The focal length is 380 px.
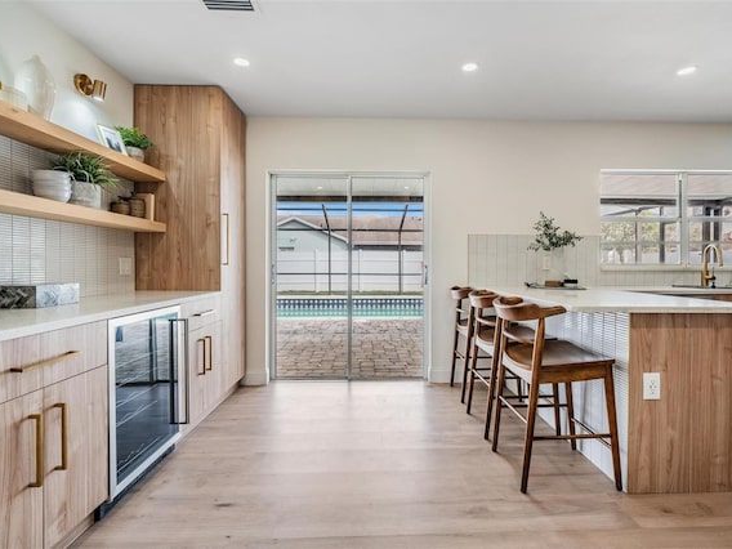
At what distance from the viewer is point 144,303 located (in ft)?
6.84

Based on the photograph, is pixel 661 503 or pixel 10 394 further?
pixel 661 503

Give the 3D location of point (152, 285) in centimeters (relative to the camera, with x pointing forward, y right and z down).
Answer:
(307, -165, 9)

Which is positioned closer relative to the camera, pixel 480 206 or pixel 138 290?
pixel 138 290

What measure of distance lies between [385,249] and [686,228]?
10.00 feet

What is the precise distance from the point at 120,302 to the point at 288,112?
222 centimetres

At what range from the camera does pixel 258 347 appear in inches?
144

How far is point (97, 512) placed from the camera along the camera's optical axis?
5.62ft

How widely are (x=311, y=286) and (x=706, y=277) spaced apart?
378 cm

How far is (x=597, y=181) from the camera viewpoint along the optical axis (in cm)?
363

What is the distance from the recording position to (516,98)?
10.4 ft

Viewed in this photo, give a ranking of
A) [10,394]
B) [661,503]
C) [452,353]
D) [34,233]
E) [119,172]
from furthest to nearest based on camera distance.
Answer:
[452,353], [119,172], [34,233], [661,503], [10,394]

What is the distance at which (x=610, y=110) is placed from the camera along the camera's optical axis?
11.0 feet

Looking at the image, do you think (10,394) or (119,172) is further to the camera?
(119,172)

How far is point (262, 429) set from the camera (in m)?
2.63

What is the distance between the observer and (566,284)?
3.45 metres

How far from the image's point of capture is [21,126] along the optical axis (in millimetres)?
1873

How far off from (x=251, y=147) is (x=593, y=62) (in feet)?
9.41

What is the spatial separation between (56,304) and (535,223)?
12.0ft

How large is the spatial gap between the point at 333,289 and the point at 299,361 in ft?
2.99

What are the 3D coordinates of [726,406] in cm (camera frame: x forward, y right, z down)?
(178, 175, 64)

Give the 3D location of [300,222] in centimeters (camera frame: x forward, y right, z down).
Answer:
(401, -66, -54)

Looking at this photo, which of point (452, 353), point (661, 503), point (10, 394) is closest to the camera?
point (10, 394)
